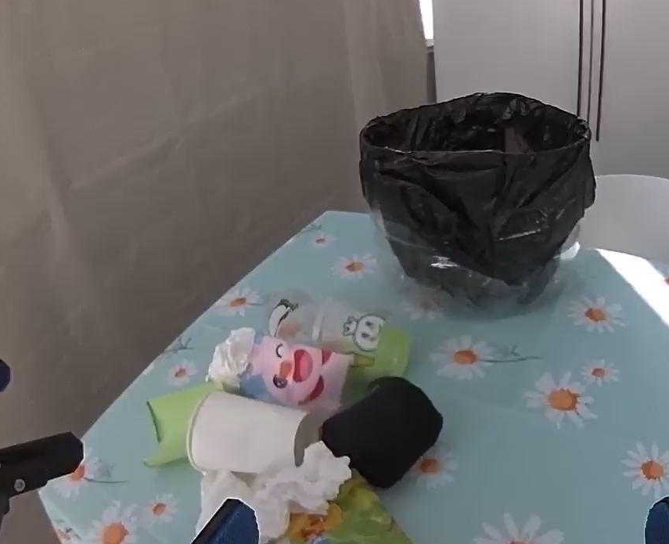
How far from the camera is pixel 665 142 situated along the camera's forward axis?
114.6cm

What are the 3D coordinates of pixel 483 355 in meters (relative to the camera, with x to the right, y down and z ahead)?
(0.142, 0.079, 0.440)

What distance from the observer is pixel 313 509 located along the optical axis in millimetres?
292

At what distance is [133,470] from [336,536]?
0.238m

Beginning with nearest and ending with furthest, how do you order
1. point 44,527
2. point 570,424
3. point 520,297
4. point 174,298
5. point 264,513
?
point 264,513 → point 570,424 → point 520,297 → point 44,527 → point 174,298

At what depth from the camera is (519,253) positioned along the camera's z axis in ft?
1.347

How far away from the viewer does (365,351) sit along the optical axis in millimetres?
394

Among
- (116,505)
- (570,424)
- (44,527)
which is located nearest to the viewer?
(570,424)

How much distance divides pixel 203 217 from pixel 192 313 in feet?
0.564

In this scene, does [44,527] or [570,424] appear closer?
[570,424]

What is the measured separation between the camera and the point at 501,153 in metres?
0.372

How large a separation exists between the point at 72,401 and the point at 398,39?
1.195 meters

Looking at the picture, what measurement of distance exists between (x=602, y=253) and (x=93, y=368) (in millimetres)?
761

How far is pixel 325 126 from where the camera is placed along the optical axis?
109.7 cm

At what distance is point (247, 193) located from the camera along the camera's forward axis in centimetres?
93.9

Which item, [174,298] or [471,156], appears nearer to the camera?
[471,156]

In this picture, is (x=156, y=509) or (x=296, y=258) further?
(x=296, y=258)

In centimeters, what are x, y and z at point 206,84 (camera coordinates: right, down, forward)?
(-24.0, -33.7, 79.8)

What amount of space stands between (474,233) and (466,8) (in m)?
1.226

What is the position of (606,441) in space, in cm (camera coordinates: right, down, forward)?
(21.6, 13.2, 32.4)

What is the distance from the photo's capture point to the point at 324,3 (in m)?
0.991

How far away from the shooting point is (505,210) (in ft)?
1.296

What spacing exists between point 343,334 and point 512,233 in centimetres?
17.1
